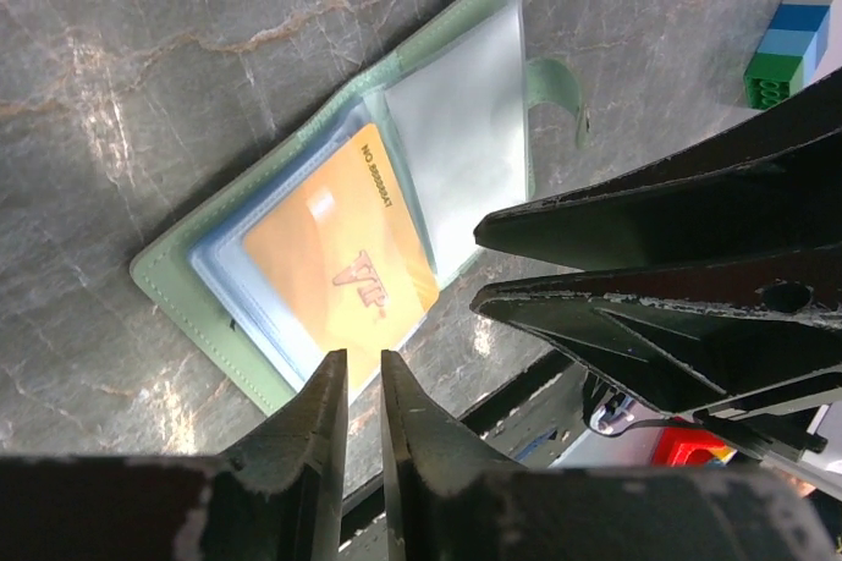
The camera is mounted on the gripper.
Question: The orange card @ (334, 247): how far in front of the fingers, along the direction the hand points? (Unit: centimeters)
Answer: approximately 3.5 centimeters

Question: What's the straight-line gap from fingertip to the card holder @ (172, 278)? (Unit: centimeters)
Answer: approximately 5.6 centimeters

